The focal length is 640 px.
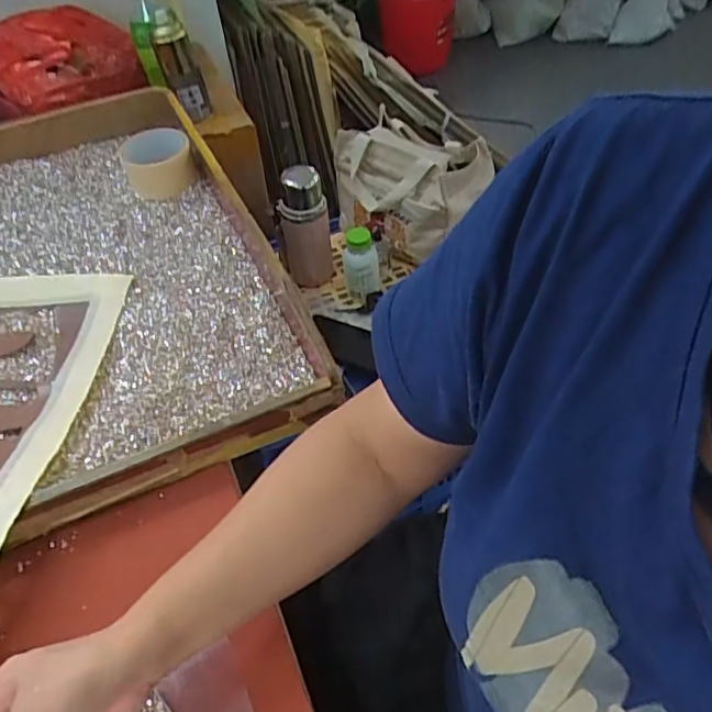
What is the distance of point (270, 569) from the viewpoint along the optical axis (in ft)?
1.369

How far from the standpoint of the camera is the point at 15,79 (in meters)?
1.169

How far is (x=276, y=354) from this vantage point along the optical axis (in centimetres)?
62.6

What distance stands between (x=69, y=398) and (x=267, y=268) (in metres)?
0.239

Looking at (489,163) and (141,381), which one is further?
(489,163)

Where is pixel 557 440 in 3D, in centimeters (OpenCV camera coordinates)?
(8.4, 3.5, 26.6)

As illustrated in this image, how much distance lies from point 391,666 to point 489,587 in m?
0.281

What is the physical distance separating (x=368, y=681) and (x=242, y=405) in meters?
0.260

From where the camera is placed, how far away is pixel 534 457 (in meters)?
0.275

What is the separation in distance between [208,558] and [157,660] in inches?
2.56

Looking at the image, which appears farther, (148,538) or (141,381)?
(141,381)

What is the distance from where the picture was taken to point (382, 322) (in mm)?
395

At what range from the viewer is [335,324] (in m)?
1.059

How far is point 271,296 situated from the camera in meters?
0.671

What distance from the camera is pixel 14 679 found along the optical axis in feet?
1.217

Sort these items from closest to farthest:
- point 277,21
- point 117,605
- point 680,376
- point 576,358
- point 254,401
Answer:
point 680,376
point 576,358
point 117,605
point 254,401
point 277,21

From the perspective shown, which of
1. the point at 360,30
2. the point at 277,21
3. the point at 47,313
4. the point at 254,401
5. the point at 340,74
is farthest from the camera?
the point at 360,30

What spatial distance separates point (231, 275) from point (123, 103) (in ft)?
1.075

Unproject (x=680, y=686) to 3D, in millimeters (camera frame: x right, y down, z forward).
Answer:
(123, 125, 241)

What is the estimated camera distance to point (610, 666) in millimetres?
263

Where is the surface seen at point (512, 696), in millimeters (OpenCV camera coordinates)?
(73, 158, 295)

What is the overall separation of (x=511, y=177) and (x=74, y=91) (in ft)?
3.502

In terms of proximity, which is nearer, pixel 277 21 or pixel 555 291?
pixel 555 291
